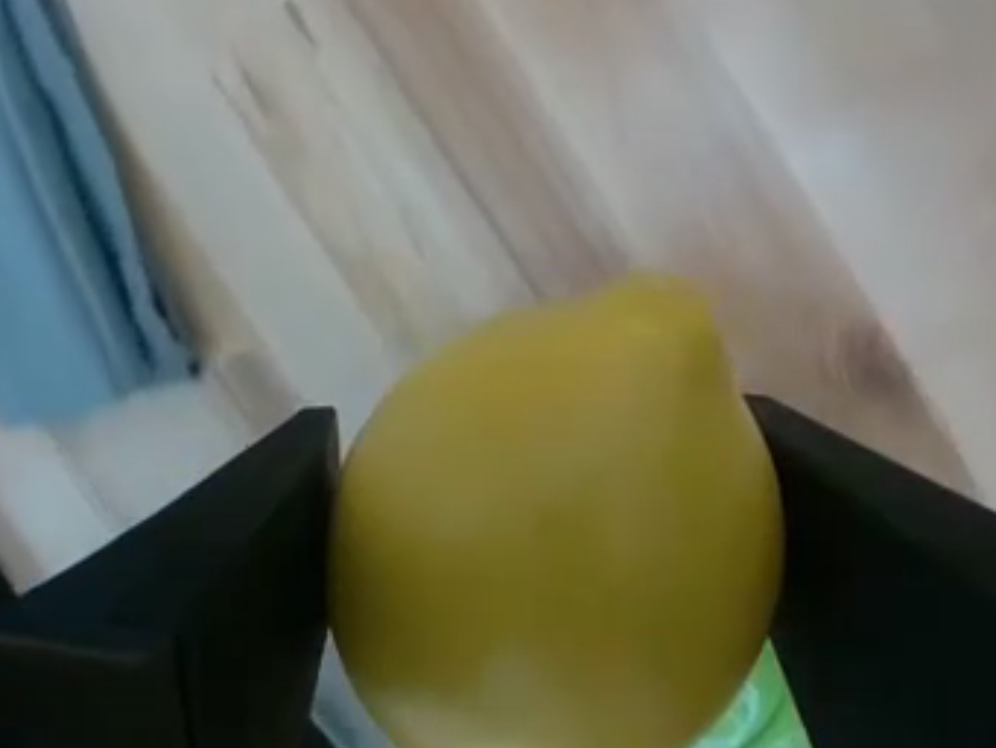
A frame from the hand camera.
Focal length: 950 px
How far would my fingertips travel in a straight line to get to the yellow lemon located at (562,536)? Roughly 3.2 cm.
